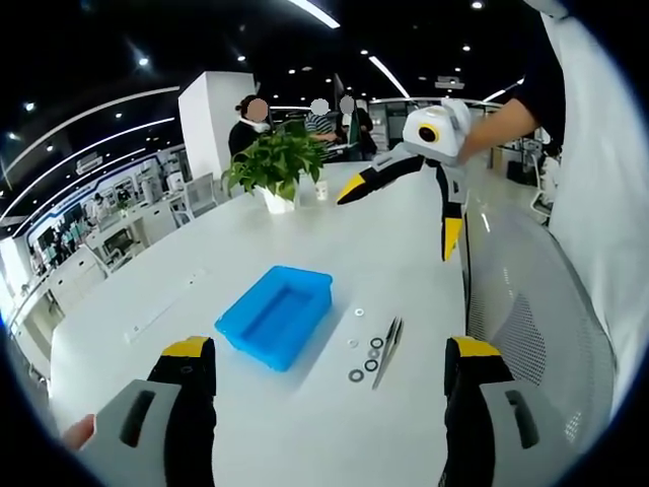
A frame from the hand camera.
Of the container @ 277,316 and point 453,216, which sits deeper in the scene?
Farther: the container @ 277,316
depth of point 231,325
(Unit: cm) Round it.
Estimated at 29 cm.
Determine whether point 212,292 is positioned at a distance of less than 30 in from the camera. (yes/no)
Yes
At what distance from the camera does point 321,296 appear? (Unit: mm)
It's roughly 319 mm from the lens.
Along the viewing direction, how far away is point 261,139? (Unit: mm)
That's 706 mm.
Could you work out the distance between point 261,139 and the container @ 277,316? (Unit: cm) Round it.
Around 65 cm, point to point.
